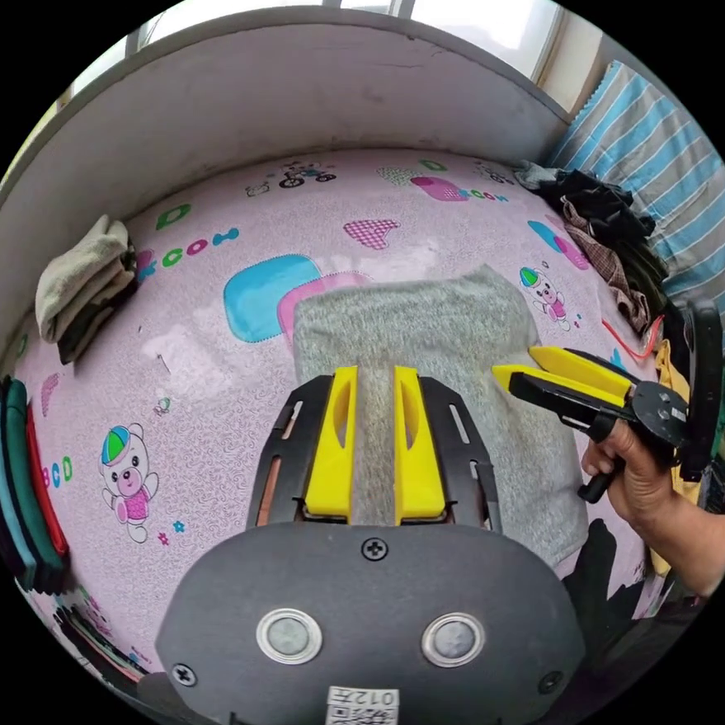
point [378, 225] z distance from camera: 419 mm
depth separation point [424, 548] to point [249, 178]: 446 mm
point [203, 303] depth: 315 mm
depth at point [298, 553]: 44 mm
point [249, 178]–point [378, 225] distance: 432 mm
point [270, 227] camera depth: 396 mm
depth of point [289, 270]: 351 mm
